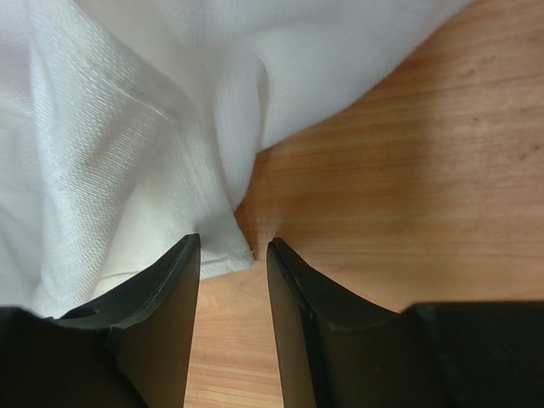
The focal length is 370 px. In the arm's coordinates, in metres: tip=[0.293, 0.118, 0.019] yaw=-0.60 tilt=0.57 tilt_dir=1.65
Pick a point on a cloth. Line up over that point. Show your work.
Cloth: at (80, 114)
Where the gripper would land: (239, 239)
Error right in the image ≈ -0.066 m
Error up in the image ≈ 0.049 m
Image right, in the arm's axes = (cos(yaw), sin(yaw)) = (cos(-0.60), sin(-0.60)) = (0.825, -0.565)
Image up, in the arm's axes = (-sin(yaw), cos(yaw)) = (0.565, 0.825)
Move = error right × image right + error up × image up = -0.066 × (0.825, -0.565) + 0.049 × (0.565, 0.825) = (-0.027, 0.078) m
Target = tip + move = (0.293, 0.118) + (-0.027, 0.078) = (0.266, 0.196) m
Distance to move = √((-0.027)² + 0.078²) = 0.083 m
Lined up before the move (within 0.02 m)? 0.083 ≥ 0.02, so no
